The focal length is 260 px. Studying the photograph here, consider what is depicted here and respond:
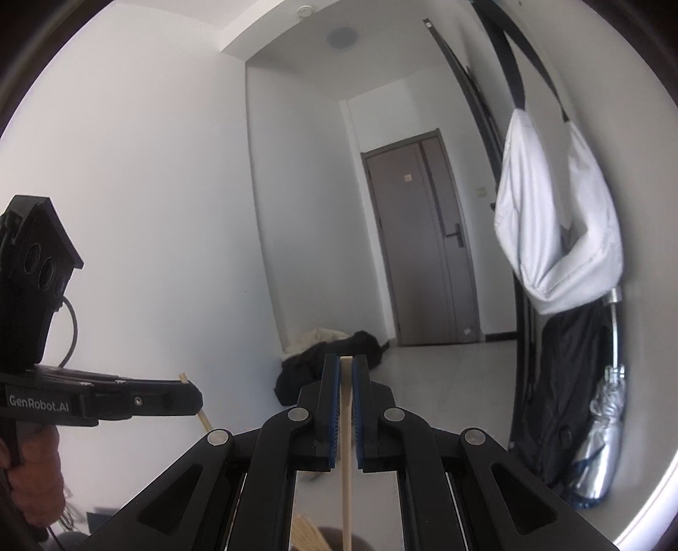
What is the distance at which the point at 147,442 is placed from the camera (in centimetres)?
66.2

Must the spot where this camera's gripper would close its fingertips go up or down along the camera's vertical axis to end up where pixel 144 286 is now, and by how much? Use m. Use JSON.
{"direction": "up", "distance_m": 0.063}

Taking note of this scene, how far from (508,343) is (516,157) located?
7.053ft

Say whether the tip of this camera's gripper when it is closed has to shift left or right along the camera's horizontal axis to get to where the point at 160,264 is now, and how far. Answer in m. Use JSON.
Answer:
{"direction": "left", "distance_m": 0.746}

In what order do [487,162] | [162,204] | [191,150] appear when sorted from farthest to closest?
[487,162] → [191,150] → [162,204]

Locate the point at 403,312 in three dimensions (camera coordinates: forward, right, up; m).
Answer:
(2.563, 0.568, -0.189)

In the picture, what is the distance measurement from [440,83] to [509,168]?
8.391 ft

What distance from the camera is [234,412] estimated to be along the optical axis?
3.446ft

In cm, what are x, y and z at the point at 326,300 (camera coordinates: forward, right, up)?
(180.2, -13.9, -4.9)

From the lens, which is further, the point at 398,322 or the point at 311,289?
the point at 398,322

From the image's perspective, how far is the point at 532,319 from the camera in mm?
736

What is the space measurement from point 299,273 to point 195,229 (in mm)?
732

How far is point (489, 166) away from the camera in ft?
6.080

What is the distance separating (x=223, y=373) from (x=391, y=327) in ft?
6.153

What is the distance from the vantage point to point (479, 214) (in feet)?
6.601

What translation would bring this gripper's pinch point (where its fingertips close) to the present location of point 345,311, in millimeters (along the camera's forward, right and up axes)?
(1879, -9, -99)

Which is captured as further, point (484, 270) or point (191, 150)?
point (484, 270)

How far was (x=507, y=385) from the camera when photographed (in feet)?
4.408

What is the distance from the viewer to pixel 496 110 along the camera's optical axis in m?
0.742

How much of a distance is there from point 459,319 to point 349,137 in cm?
216.1

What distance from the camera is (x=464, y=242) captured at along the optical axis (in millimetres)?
2133

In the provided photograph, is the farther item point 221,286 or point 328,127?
point 328,127

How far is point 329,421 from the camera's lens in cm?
7.9

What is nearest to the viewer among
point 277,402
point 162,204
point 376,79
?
point 162,204

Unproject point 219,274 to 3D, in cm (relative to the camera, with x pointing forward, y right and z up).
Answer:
(109.5, -58.0, 8.8)

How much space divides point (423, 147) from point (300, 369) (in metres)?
2.200

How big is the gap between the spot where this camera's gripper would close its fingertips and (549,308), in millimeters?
306
